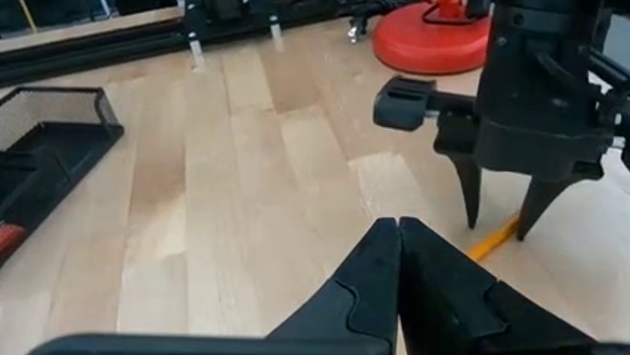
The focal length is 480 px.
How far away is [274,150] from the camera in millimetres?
444

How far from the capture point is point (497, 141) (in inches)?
9.58

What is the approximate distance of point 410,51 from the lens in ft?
1.669

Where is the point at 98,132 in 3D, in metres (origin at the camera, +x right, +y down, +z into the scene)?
(-0.218, -0.046, 0.492)

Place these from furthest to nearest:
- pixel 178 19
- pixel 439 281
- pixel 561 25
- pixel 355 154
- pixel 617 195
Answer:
1. pixel 178 19
2. pixel 355 154
3. pixel 617 195
4. pixel 561 25
5. pixel 439 281

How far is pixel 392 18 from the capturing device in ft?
1.856

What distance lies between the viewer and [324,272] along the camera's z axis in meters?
0.331

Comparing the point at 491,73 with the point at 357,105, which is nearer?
the point at 491,73

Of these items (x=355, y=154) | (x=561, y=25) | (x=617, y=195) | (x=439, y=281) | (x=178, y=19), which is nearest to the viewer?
(x=439, y=281)

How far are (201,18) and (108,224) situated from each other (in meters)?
0.342

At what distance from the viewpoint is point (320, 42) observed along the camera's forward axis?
605 mm

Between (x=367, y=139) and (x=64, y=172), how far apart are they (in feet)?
0.893

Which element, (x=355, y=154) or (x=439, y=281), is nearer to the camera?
(x=439, y=281)

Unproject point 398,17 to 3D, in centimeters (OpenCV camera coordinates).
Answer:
(10.1, -19.4, 56.6)

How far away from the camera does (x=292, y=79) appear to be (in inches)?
21.38

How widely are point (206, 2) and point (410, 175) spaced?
0.400 m

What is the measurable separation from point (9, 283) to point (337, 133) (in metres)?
0.287

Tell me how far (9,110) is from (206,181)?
0.230 m

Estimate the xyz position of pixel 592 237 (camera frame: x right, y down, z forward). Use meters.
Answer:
(0.191, 0.041, 0.321)

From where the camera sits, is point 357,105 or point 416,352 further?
point 357,105

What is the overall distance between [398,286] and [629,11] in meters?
0.210

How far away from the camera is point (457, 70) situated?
0.501 metres

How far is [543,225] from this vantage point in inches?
13.18
